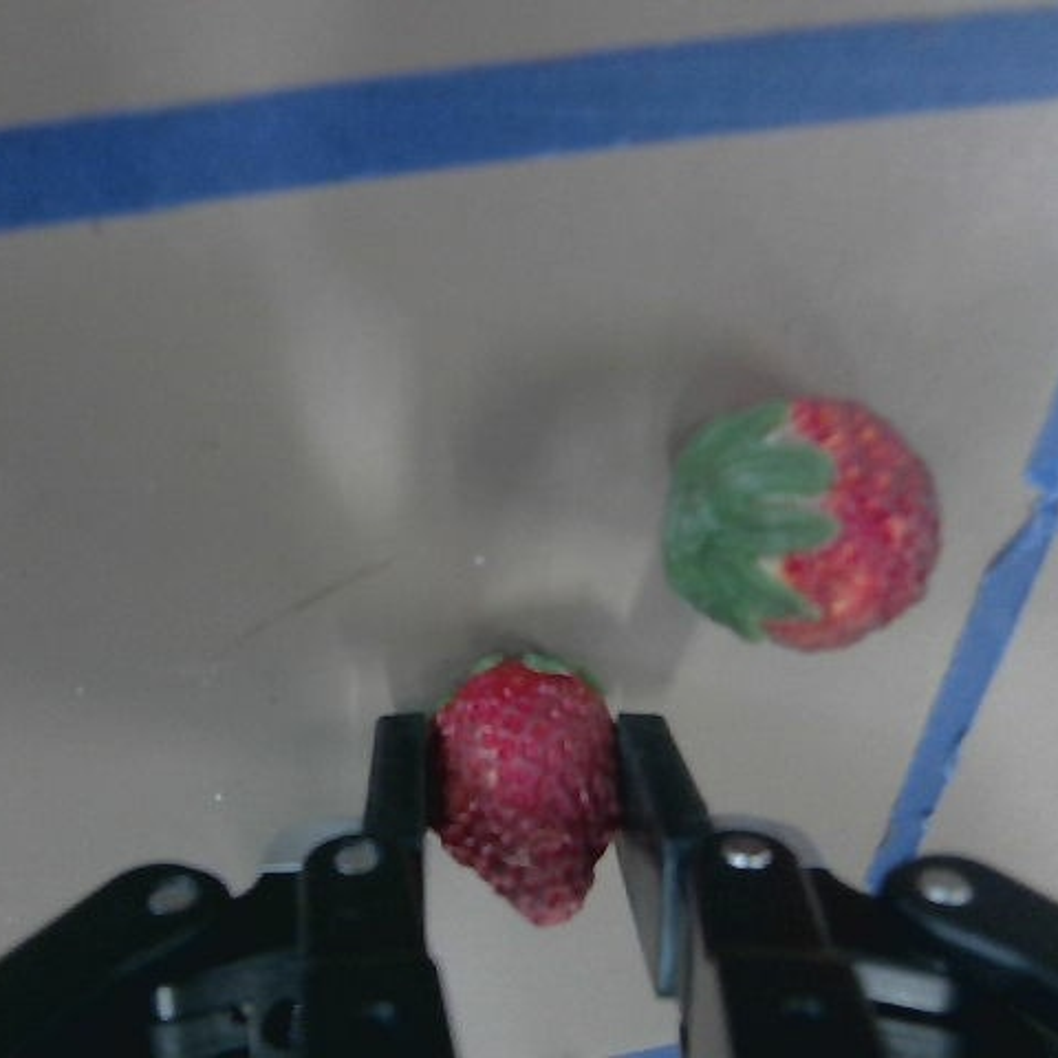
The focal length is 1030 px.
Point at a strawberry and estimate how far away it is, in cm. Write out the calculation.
Position in the image: (801, 512)
Endpoints: (666, 524), (937, 524)
Apparent size = 937 - 666 = 271 px
Physical size ~ 3.1 cm
Distance from the camera = focal length * physical size / apparent size = 1030 * 3.1 / 271 = 11.8 cm
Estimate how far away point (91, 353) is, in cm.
11.3
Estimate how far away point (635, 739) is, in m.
0.145
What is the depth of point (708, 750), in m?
0.180
